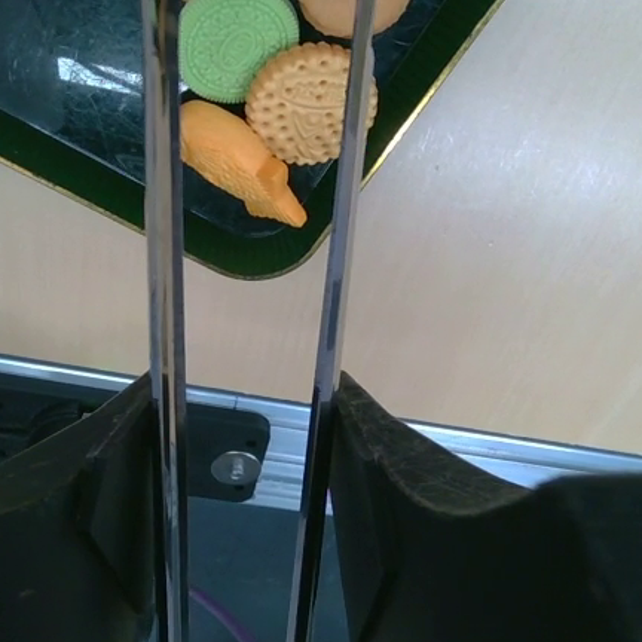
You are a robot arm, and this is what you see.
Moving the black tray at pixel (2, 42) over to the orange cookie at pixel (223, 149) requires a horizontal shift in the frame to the right.
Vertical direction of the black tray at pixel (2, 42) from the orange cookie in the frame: up
